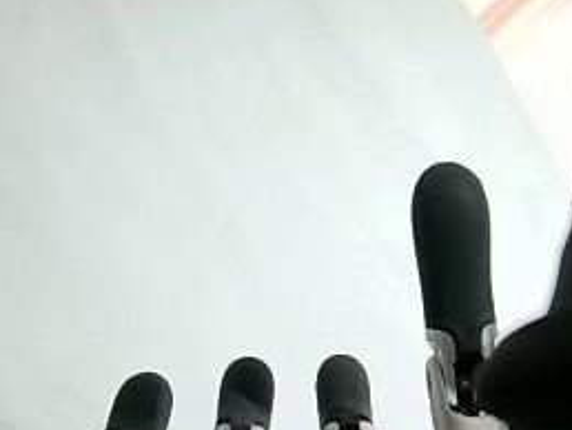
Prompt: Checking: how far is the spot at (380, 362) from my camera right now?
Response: Roughly 43.8 cm.

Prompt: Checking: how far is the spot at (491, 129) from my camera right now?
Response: Roughly 80.9 cm.

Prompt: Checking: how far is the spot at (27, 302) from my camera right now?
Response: Roughly 31.1 cm.

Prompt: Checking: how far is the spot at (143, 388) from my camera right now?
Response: Roughly 14.4 cm.

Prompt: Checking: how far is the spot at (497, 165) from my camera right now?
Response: Roughly 77.8 cm.

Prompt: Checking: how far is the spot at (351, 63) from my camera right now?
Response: Roughly 72.9 cm.

